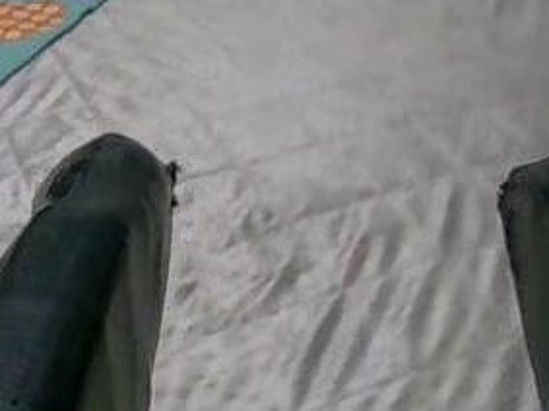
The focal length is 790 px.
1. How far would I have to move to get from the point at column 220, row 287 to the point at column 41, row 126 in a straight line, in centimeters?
31.4 cm.
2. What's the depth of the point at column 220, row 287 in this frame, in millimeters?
620 mm.
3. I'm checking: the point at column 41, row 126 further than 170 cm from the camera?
Nope.
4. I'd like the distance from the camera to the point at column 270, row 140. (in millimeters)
785 mm.
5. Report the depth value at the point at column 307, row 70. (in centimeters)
89.8 cm.
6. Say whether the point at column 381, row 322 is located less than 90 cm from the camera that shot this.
Yep.
